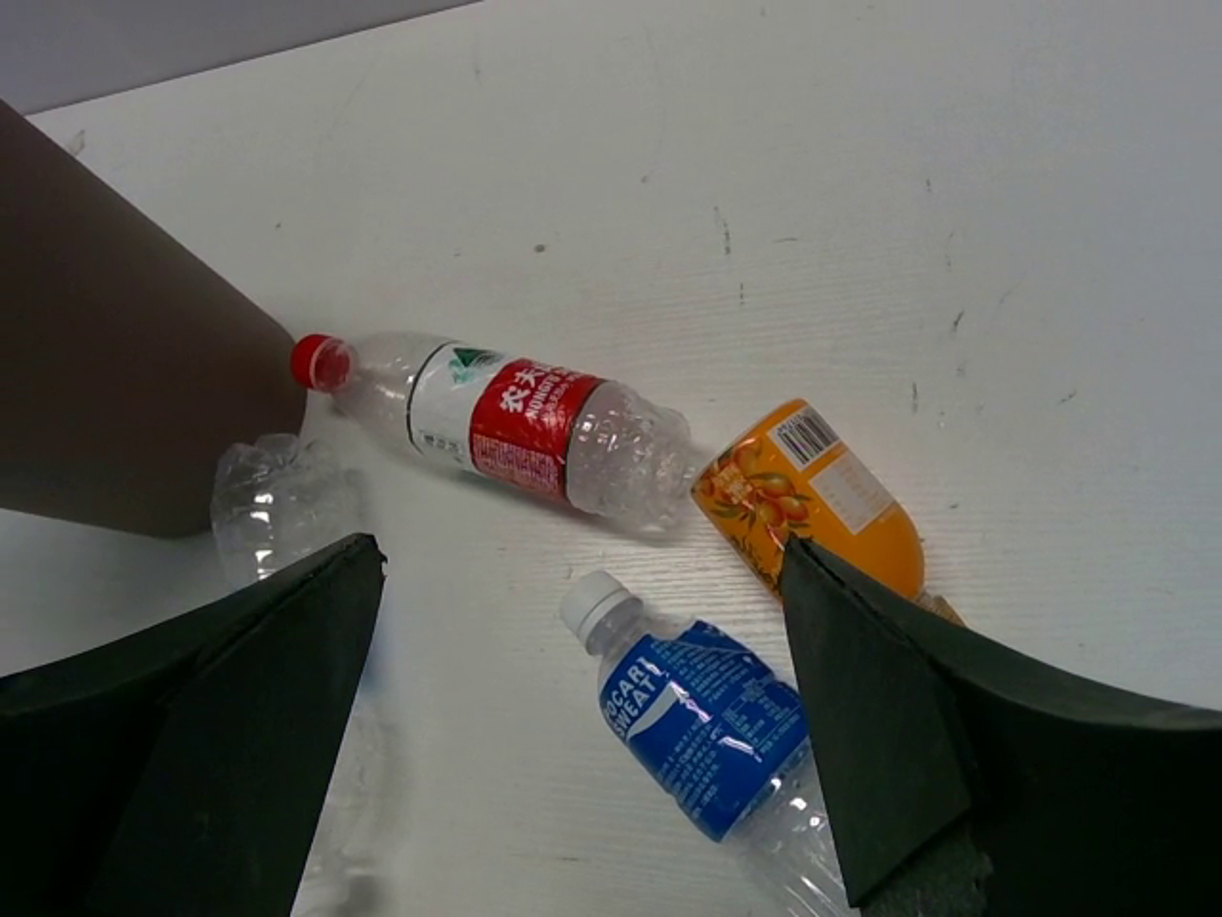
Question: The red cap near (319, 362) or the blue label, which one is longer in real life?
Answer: blue label

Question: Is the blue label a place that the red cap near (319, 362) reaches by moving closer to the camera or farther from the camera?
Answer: closer

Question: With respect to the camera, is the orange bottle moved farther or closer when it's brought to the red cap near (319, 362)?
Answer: farther

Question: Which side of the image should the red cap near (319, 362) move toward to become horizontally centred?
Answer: right

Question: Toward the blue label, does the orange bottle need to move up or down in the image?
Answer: down

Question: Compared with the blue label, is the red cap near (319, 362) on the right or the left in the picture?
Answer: left

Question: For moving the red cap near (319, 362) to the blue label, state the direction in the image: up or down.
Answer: down

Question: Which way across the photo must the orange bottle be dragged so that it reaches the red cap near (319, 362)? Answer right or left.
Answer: left

